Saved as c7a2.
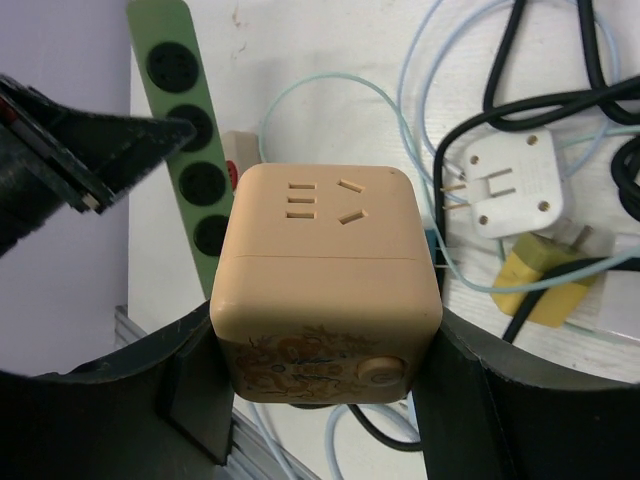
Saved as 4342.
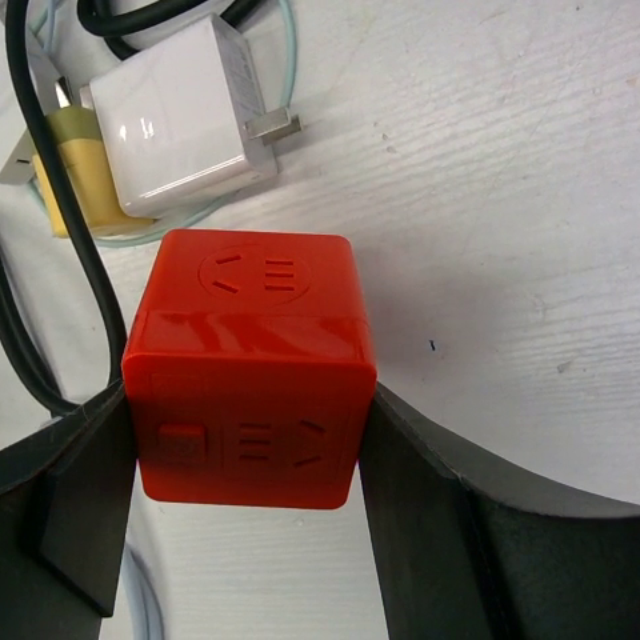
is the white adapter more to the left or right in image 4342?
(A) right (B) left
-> B
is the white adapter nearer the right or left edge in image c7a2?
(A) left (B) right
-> B
